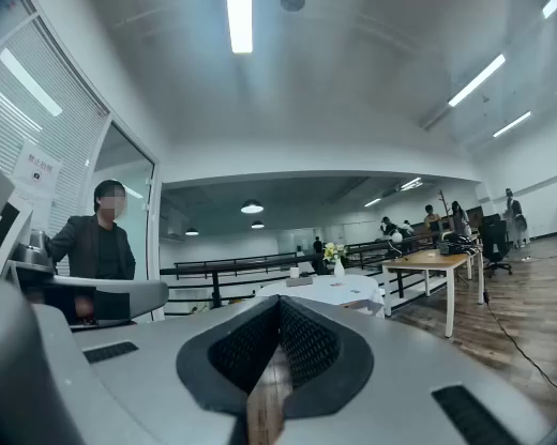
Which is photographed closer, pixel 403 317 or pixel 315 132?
pixel 403 317

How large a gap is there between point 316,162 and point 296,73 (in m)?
1.568

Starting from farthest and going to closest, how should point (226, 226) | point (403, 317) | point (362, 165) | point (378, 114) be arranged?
point (226, 226)
point (378, 114)
point (362, 165)
point (403, 317)

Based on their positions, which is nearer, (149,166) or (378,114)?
(149,166)

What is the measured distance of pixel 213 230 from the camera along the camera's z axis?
637.7 cm

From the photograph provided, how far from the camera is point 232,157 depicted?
2.124m

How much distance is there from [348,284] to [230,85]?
315.2cm

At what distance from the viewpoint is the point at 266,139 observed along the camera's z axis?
2239 millimetres

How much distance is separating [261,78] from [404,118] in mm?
3186

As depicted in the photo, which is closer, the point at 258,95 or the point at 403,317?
the point at 403,317

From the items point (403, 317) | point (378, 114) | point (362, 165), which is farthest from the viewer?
point (378, 114)

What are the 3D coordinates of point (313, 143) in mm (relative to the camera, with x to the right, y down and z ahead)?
(528, -1202, 2295)

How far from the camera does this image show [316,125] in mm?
2393

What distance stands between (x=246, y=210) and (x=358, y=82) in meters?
3.438

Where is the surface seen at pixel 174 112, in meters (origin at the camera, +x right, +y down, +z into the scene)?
(-1.755, -1.820, 2.128)

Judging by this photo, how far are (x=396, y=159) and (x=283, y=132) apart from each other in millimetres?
2076

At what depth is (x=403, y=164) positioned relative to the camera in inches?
94.67

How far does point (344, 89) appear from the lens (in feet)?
7.544

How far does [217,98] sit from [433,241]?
472.6 cm

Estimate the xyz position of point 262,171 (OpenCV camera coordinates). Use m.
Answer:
(-0.209, -0.679, 2.104)

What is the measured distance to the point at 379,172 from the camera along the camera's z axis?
234.6 cm

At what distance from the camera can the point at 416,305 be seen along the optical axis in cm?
178.4

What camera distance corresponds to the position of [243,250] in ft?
20.766
